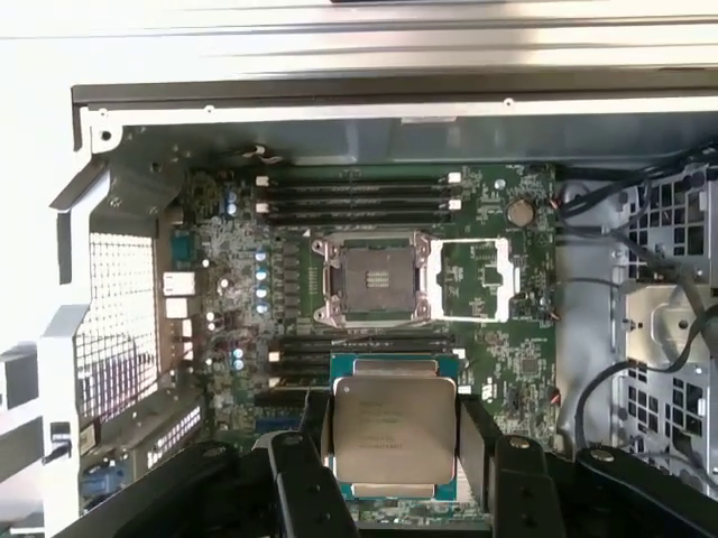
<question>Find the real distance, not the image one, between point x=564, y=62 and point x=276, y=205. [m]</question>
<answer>0.221 meters</answer>
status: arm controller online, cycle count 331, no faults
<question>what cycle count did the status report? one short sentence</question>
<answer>The reported cycle count is 331.</answer>
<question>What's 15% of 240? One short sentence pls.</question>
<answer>15% of 240 is 36.</answer>
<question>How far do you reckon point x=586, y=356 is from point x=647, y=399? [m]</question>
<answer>0.054 meters</answer>
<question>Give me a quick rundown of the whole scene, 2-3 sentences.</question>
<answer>A black gripper is holding a square silvery CPU above a green motherboard inside an open computer case. The board has a socket near its middle with long dark slots on either side of it. Black cables and perforated metal panels are on the right, with a mesh vent on the left.</answer>
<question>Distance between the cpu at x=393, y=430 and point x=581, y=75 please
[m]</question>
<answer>0.178 meters</answer>
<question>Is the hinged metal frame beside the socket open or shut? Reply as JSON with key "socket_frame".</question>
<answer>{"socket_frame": "open"}</answer>
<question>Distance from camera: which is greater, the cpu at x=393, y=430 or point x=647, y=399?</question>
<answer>point x=647, y=399</answer>
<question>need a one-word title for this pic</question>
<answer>Assembly</answer>
